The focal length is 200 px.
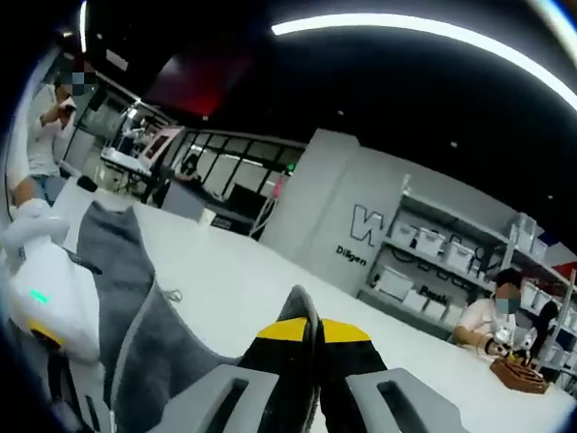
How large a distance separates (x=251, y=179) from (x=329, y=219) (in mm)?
2318

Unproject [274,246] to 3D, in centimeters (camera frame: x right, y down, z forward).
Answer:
(-20.4, 45.5, 305.0)

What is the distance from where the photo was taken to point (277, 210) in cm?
317.3

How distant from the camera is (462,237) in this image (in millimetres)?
1987

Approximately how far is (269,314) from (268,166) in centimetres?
422.0

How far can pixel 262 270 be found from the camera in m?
0.77

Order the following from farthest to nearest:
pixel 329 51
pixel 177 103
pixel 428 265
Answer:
1. pixel 428 265
2. pixel 329 51
3. pixel 177 103

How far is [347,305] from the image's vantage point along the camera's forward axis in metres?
0.79

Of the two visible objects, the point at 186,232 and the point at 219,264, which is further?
the point at 186,232

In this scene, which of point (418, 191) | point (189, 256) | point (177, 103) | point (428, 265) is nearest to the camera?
point (189, 256)

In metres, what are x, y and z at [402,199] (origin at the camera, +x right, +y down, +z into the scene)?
(1.352, -0.216, 2.176)

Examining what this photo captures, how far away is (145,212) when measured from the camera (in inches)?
26.00

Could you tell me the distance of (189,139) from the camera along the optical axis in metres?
6.15

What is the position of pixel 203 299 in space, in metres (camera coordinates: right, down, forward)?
(-0.174, 0.162, 0.362)

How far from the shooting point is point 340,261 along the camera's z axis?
274.3cm

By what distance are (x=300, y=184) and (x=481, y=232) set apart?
8.610 feet

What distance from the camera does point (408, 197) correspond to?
2.02 meters

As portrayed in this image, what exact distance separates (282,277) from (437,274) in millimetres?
2345

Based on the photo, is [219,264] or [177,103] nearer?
[219,264]

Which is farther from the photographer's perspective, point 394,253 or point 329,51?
point 394,253

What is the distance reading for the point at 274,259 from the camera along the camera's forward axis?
109.4 centimetres

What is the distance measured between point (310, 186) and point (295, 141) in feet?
5.52

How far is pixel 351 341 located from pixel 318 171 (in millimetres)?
3118
